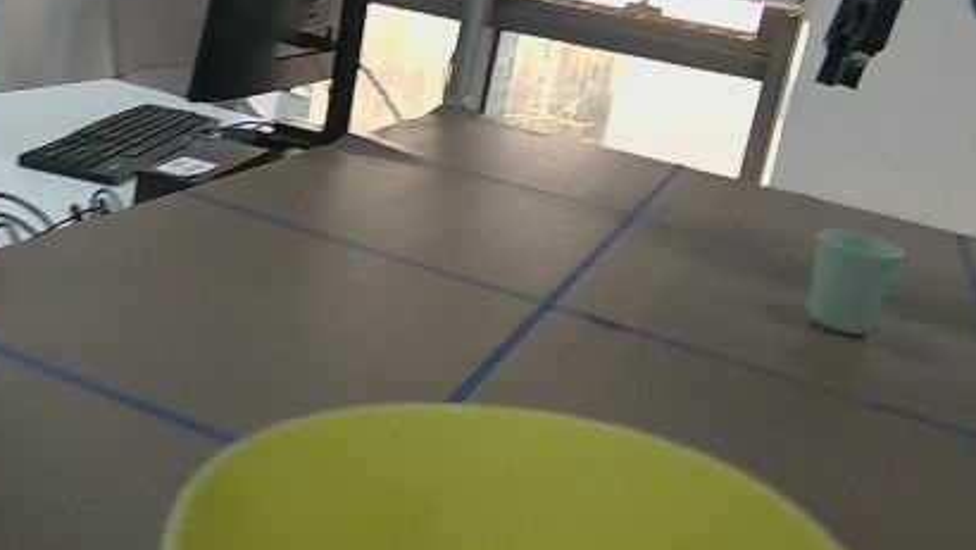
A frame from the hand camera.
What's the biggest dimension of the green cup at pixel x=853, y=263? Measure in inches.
4.1
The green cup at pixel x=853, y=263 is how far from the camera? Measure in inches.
41.0
